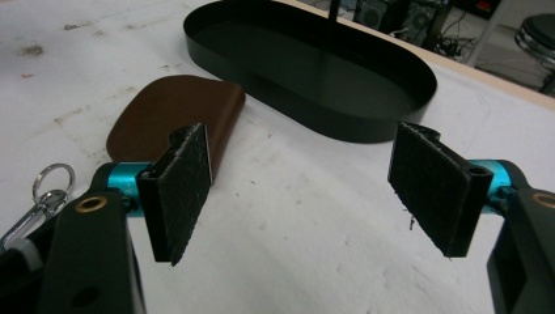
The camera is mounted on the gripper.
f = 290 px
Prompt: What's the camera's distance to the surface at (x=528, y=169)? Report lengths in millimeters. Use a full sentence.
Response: The surface at (x=528, y=169) appears at a camera distance of 241 millimeters.

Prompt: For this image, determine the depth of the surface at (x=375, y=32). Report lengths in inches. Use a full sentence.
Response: The surface at (x=375, y=32) lies at roughly 17.3 inches from the camera.

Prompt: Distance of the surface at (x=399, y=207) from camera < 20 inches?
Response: yes

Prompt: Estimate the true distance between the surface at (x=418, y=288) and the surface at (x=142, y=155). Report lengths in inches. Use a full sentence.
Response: The segment joining the surface at (x=418, y=288) and the surface at (x=142, y=155) has a length of 7.7 inches.

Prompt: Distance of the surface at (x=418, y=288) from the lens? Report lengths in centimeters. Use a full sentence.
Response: The surface at (x=418, y=288) lies at roughly 16.8 centimeters from the camera.

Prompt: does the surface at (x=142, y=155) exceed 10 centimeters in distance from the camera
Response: yes

